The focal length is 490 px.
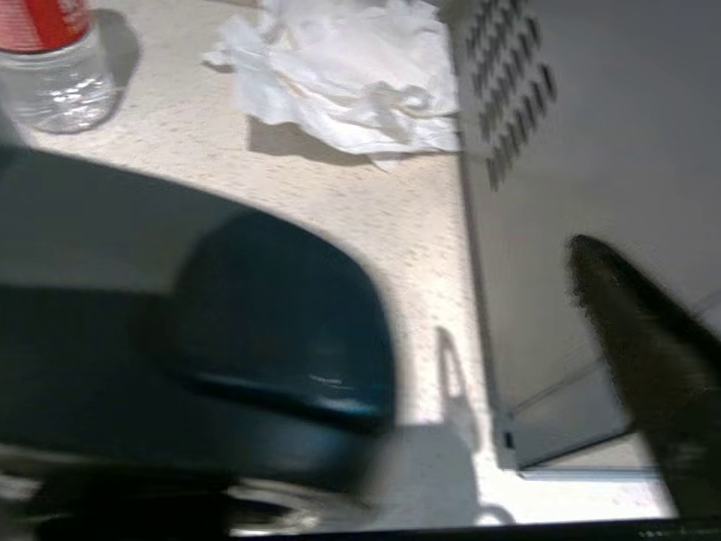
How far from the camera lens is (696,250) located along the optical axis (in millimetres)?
124

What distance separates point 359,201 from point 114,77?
0.187m

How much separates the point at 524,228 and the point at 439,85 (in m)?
0.153

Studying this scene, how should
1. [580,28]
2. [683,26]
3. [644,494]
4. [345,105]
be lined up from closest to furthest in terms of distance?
[683,26]
[580,28]
[644,494]
[345,105]

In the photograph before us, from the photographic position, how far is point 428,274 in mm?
303

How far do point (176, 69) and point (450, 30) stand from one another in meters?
0.203

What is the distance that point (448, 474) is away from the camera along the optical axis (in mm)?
249

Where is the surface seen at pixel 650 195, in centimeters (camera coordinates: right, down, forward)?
(9.3, -2.4, 15.1)

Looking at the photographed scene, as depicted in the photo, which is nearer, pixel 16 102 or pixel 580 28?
pixel 580 28

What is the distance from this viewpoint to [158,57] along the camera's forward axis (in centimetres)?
34.4

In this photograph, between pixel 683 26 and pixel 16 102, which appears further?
pixel 16 102

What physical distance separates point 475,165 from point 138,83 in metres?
0.233

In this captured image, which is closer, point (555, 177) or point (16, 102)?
point (555, 177)

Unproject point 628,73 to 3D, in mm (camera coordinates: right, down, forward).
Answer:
(94, -69, 165)

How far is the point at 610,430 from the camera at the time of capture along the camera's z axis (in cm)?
16.8

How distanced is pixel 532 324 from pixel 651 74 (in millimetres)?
118

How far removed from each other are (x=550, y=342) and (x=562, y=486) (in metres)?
0.101

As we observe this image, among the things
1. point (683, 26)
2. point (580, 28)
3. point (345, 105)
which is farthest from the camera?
point (345, 105)

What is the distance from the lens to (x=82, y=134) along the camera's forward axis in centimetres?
30.2

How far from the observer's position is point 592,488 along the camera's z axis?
0.845 ft

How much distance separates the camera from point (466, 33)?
0.333 meters

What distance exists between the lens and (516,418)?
251 millimetres

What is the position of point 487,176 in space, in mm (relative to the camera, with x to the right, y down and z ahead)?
(77, -57, 290)
